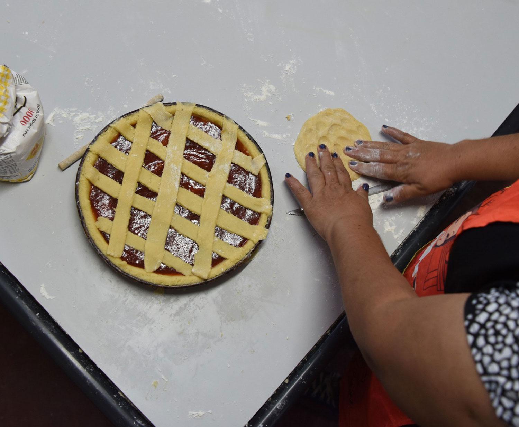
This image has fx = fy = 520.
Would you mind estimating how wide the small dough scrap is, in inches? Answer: 5.1 inches.
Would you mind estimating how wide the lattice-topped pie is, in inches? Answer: 11.8 inches.
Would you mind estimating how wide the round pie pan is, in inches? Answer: 11.1 inches.
